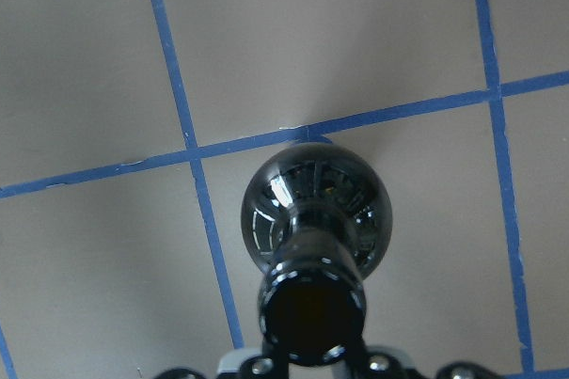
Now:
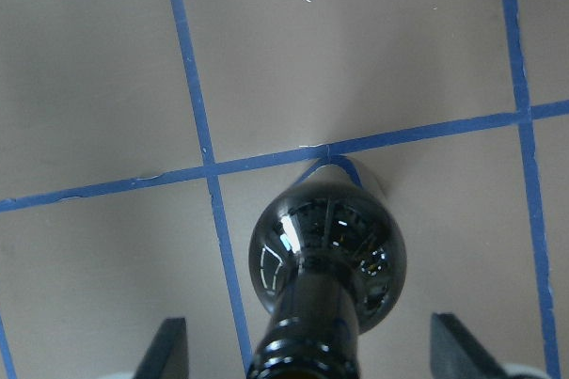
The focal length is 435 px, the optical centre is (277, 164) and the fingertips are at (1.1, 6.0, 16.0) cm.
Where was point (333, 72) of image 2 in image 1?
[310, 55]
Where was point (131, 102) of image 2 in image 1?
[111, 89]
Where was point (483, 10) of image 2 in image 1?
out of view
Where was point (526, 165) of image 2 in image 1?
[496, 140]
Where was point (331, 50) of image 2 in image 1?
[308, 33]
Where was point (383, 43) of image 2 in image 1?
[358, 26]
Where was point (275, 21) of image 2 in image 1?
[252, 5]
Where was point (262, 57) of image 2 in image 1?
[241, 41]
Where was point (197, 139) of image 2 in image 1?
[180, 124]
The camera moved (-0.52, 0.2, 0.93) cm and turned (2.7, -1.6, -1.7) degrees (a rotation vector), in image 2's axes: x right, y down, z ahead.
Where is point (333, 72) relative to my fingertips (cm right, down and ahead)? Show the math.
Same point in image 1: (310, 55)
Lens distortion: small
With the camera's turn undone = (310, 55) rotated by (-2.7, 1.6, 1.7) degrees = (325, 77)
Disparity in x = 325 − 333 = -8 px, too small to triangulate
Depth by eye ≈ 33.3 cm
Right of the camera = (x − centre x) × depth ÷ focal length = (333 − 277) × 33.3 ÷ 435 = 4.3 cm
Down from the camera = (y − centre y) × depth ÷ focal length = (72 − 164) × 33.3 ÷ 435 = -7.0 cm
From the fingertips = (right, down, depth) − fingertips = (4.3, -7.0, 33.3) − (1.1, 6.0, 16.0) = (3.2, -13.0, 17.3) cm
If I closed now, would that point be between the fingertips? no
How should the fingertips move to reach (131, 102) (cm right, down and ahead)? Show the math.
Same point in image 1: (111, 89)
Lens distortion: small
With the camera's turn undone = (111, 89) rotated by (-2.7, 1.6, 1.7) degrees = (128, 106)
Disparity in y = 106 − 102 = 4 px, too small to triangulate
Depth by eye ≈ 36.5 cm
Right of the camera = (x − centre x) × depth ÷ focal length = (131 − 277) × 36.5 ÷ 435 = -12.3 cm
Down from the camera = (y − centre y) × depth ÷ focal length = (102 − 164) × 36.5 ÷ 435 = -5.2 cm
From the fingertips = (right, down, depth) − fingertips = (-12.3, -5.2, 36.5) − (1.1, 6.0, 16.0) = (-13.4, -11.2, 20.5) cm
If I closed now, would that point be between the fingertips? no
